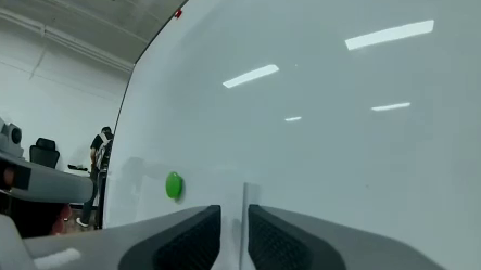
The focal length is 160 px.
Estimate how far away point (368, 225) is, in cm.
5.7
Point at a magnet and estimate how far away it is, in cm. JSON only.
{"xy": [173, 185], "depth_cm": 16.8}
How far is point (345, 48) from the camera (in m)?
0.086
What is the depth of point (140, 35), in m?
2.904
